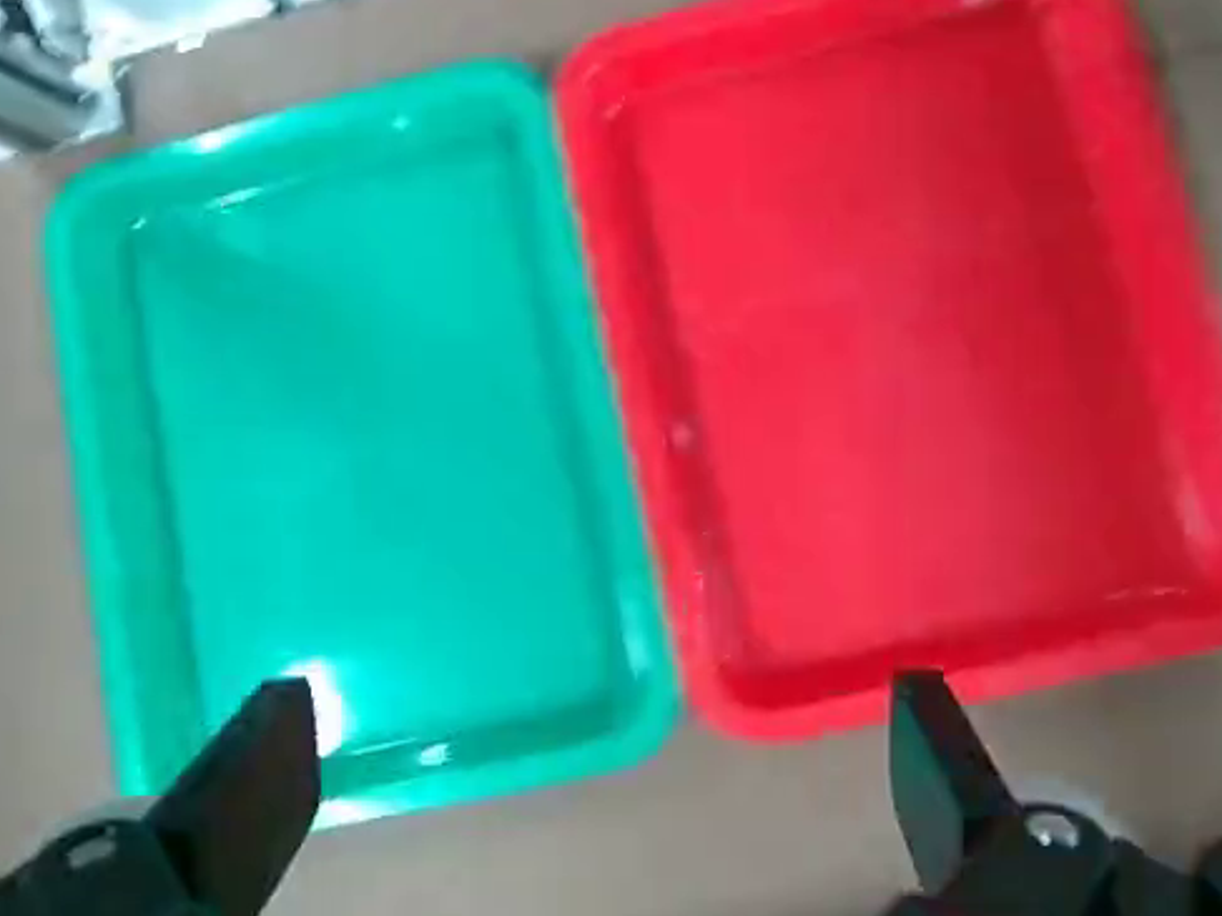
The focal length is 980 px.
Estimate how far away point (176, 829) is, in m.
0.10
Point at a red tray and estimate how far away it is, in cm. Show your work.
Position in the image: (939, 420)
Opposite edges: (623, 403), (1199, 266)
Size in the image = sqrt((1199 - 623)**2 + (403 - 266)**2) = 592 px
True size ~ 26.0 cm
Depth = focal length * true size / size in the image = 980 * 26.0 / 592 = 43.0 cm
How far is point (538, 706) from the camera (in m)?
0.46
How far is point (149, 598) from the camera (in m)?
0.47
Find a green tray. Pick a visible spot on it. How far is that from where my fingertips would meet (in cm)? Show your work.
Where the fingertips would meet: pixel (612, 678), depth ~ 15.6 cm
Green tray: pixel (347, 445), depth ~ 48.0 cm
Ahead = object depth - fingertip depth = 48.0 - 15.6 = 32.4 cm
Right of the fingertips ~ -14.9 cm
Down from the fingertips ~ -0.2 cm
Straight-line distance = sqrt(ahead**2 + right**2 + down**2) = sqrt(32.4**2 + (-14.9)**2 + (-0.2)**2) = 35.7 cm
